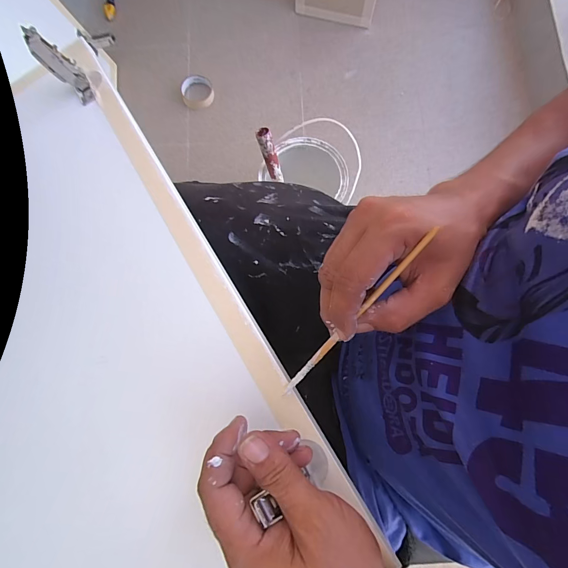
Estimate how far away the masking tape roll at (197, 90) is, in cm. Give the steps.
Edges: (197, 75), (197, 109)
Real size ≈ 9.1 cm
Size in pixels = 109 - 75 = 34 px
Focal length ≈ 330 px
Depth = focal length * real size / size in pixels = 330 * 9.1 / 34 = 88.3 cm
